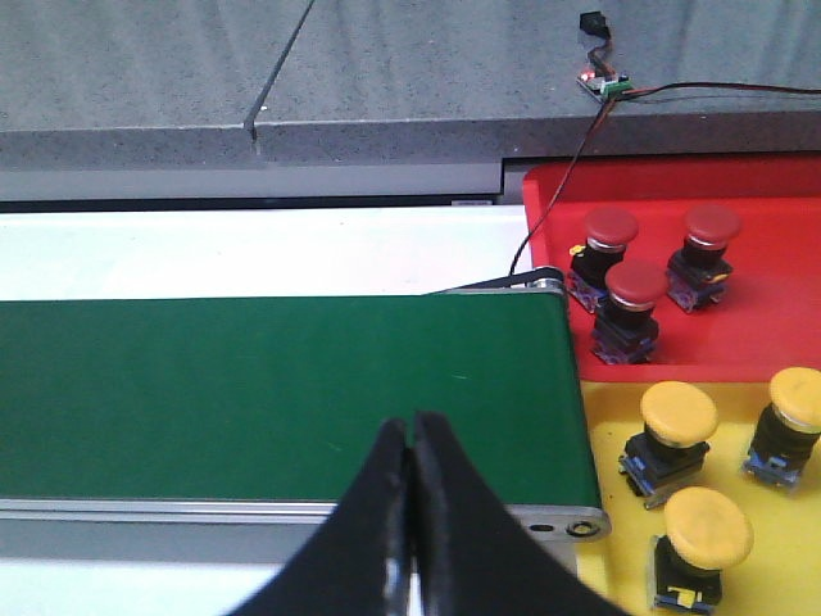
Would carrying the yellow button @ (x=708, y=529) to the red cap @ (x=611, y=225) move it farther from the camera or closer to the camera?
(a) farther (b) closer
a
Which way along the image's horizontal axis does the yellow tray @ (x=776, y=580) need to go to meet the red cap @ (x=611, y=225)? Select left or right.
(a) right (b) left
b
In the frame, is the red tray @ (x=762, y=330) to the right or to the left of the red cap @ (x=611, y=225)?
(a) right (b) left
a
